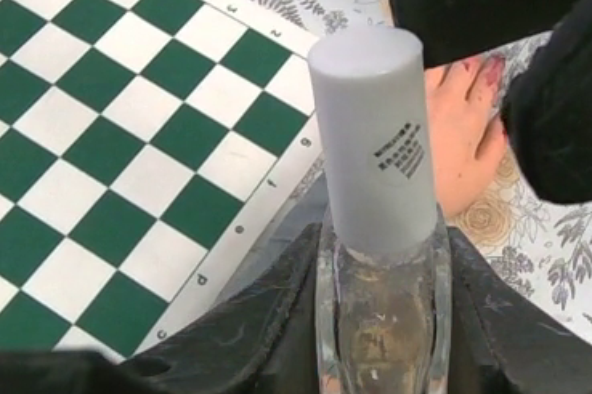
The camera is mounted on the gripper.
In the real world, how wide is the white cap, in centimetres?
approximately 1.4cm
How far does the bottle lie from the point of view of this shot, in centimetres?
approximately 10.4cm
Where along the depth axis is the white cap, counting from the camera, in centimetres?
approximately 9.0cm
